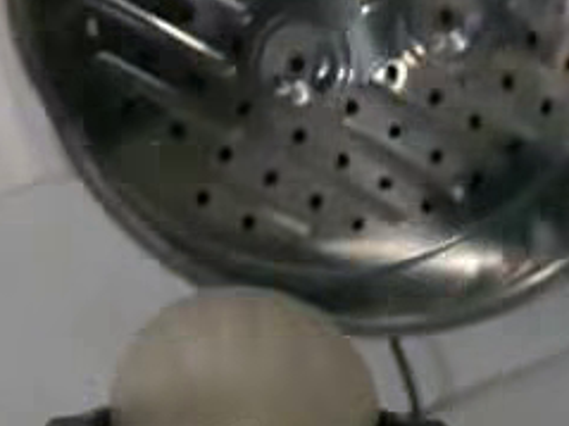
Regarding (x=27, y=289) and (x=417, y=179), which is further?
(x=27, y=289)

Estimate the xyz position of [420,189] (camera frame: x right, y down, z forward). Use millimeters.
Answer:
(63, -11, 381)

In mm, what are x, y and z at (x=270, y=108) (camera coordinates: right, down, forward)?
(-7, -47, 358)

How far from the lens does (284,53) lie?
0.354m

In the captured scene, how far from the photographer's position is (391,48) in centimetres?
36.5

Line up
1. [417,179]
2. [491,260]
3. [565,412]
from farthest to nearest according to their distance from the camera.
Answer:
[565,412], [417,179], [491,260]

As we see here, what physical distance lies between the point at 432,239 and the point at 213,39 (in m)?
0.140

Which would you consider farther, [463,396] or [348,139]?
[463,396]

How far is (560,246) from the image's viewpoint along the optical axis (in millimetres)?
330

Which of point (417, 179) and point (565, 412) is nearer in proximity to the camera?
point (417, 179)

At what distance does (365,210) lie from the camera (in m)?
0.377

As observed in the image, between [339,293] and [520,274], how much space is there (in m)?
0.073

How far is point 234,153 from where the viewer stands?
0.359 meters

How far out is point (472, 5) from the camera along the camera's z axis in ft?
1.211

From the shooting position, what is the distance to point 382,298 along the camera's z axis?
33.3 centimetres

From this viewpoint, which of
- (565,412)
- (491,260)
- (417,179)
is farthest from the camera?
(565,412)

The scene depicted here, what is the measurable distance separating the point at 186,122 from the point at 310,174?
63 mm

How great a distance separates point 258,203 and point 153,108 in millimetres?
66

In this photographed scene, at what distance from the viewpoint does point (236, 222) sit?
1.201 ft

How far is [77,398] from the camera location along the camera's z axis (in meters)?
0.516

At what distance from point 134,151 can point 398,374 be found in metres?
0.307

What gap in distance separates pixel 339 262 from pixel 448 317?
0.068 meters

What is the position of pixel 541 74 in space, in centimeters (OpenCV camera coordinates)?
(12.0, -6.5, 38.4)
